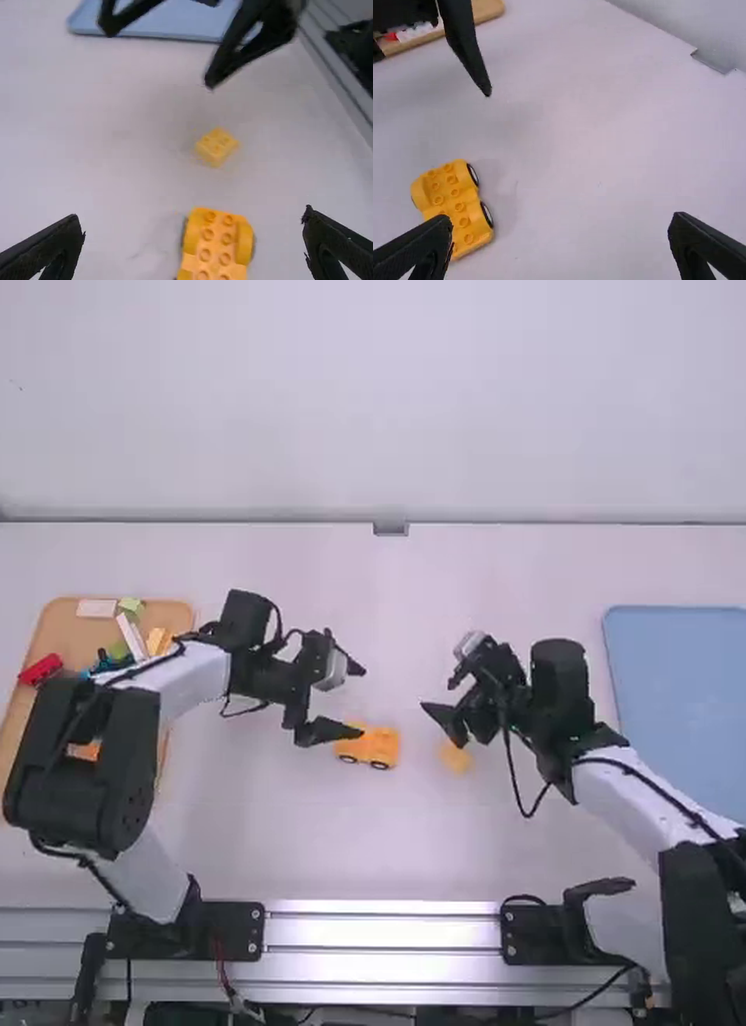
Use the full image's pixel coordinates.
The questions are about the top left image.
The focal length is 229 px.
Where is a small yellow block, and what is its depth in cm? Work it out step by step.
Pixel: (216, 147)
Edge pixels: (202, 160), (229, 133)
Span in pixels = sqrt((229 - 202)**2 + (160 - 133)**2) = 38 px
Actual span ~ 4.7 cm
Distance from the camera = focal length * actual span / span in pixels = 229 * 4.7 / 38 = 28.3 cm
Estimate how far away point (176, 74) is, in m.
0.37
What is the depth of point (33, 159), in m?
0.25
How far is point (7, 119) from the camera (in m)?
0.28
